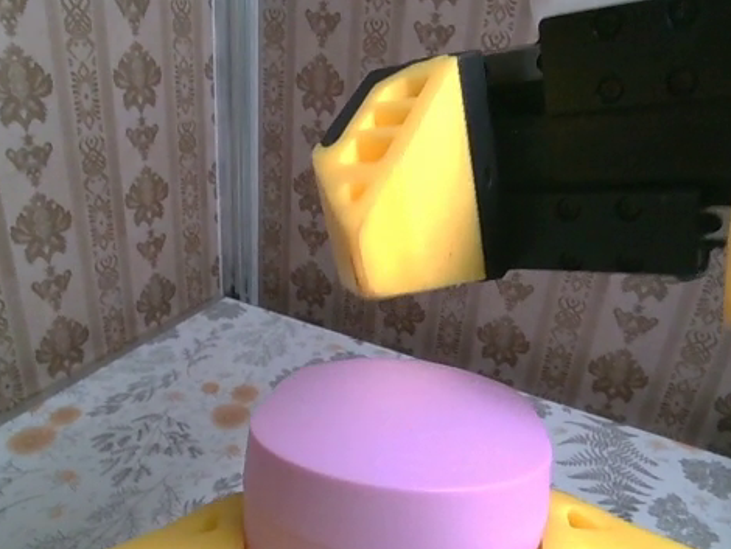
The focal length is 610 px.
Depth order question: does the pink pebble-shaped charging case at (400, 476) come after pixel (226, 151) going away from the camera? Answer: no
